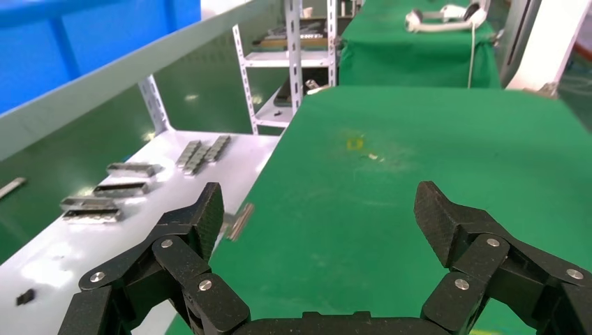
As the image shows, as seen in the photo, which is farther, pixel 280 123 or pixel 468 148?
pixel 280 123

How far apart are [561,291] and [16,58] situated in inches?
10.78

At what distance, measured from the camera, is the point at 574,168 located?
18.94 inches

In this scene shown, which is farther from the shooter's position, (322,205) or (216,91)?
(216,91)

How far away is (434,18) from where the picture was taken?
1.200m

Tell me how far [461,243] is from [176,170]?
0.687 metres

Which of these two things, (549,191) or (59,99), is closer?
(59,99)

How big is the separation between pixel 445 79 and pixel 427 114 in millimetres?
577

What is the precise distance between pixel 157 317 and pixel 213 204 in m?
0.369

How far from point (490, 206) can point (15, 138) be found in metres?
0.519

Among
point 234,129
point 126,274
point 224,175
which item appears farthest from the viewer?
point 234,129

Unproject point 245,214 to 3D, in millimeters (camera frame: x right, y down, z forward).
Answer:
(-76, 64, 451)

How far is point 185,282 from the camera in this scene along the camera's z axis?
0.088m

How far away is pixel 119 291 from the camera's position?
0.304 feet

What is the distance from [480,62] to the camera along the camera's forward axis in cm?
103.8

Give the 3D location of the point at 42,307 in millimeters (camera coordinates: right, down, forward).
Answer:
(-391, 210, 463)

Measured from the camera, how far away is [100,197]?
2.077ft

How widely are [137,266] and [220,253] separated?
0.314m

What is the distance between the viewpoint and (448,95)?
28.00 inches

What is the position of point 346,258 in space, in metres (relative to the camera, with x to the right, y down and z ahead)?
(0.063, 0.110, 0.382)

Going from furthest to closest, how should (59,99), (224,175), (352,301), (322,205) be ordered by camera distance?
(224,175)
(322,205)
(352,301)
(59,99)

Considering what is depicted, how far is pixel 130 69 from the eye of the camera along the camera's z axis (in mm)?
254

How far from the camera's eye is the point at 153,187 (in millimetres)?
665
